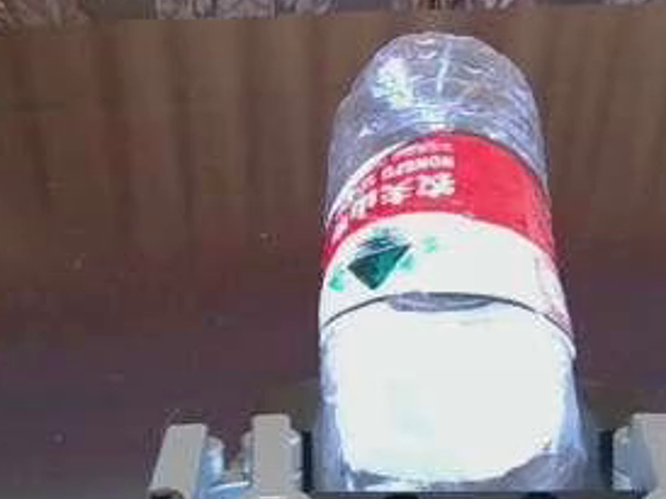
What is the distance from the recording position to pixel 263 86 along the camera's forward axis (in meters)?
0.39

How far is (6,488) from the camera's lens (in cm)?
23.8

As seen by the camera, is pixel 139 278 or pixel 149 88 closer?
pixel 139 278

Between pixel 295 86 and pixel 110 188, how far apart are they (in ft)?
0.31

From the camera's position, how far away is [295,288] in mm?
295

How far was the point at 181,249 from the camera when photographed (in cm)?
30.8

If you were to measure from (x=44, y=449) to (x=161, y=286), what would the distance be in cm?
6.5

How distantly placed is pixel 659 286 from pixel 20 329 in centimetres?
19.1

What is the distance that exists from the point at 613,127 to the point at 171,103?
0.570 feet

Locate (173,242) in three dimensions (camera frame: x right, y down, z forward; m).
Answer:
(-0.050, -0.003, 0.311)

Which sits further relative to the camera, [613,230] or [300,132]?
[300,132]

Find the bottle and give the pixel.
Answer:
(438, 264)

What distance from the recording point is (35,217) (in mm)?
321

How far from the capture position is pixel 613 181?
337mm

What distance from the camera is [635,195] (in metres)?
0.33

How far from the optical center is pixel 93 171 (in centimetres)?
34.1

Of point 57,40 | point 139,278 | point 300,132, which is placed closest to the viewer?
point 139,278

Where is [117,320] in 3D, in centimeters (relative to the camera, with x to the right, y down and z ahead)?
(-6.2, 2.0, 28.4)
